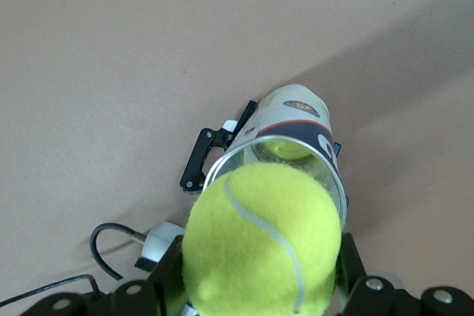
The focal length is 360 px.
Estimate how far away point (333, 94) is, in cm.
37.6
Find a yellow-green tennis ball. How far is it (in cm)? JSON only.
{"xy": [261, 242], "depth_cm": 11.9}
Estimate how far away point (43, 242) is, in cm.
43.7
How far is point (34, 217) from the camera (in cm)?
43.0
